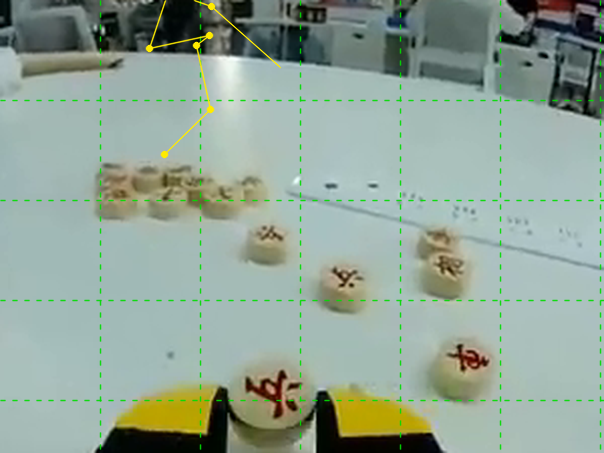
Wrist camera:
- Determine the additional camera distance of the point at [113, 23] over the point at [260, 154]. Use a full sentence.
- Behind the point at [260, 154], at a greater camera distance, sits the point at [113, 23], by 386.1 cm.
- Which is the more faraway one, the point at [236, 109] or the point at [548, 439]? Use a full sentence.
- Depth comparison of the point at [236, 109] and the point at [548, 439]: the farther is the point at [236, 109].
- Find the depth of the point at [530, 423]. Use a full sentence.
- The point at [530, 423] appears at a camera distance of 14.5 cm.
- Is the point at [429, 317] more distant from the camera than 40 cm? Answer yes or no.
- No
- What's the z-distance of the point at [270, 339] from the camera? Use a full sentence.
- Looking through the camera, the point at [270, 339] is about 18.7 cm away.
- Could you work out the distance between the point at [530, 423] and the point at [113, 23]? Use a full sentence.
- In the real scene, the point at [530, 423] and the point at [113, 23] are separated by 529.9 cm, point to point.
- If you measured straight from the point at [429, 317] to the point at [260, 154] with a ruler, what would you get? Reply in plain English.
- Straight-line distance, the point at [429, 317] to the point at [260, 154]: 23.8 cm.
